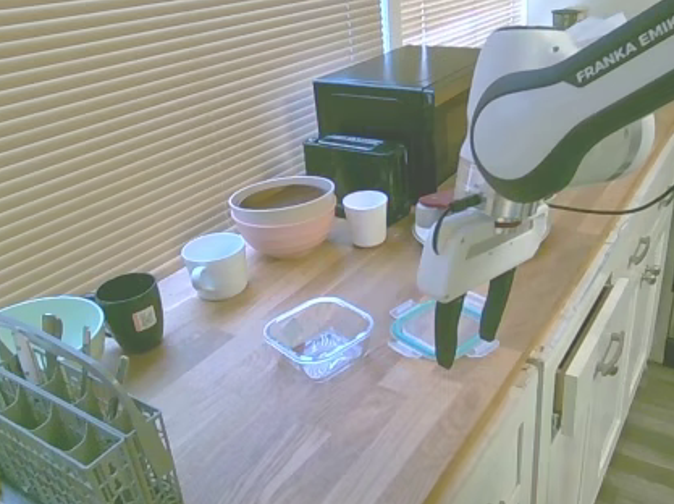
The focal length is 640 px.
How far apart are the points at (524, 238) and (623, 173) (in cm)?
17.0
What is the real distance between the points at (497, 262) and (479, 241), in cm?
5.3
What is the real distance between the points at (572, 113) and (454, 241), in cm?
18.2
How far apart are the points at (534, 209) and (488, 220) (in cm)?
5.0
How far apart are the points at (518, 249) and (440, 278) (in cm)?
14.0
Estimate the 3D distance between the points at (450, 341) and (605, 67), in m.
0.344
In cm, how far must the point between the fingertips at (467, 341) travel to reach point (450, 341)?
5.7
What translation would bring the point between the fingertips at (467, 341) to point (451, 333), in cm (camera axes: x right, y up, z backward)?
-2.4, 1.7, 5.7
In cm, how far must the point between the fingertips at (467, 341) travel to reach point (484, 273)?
10.7
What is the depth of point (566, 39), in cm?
57.8
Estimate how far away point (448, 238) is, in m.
0.600
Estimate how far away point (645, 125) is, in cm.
54.5
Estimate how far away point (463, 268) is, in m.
0.625
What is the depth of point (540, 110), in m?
0.468
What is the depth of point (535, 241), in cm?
74.0
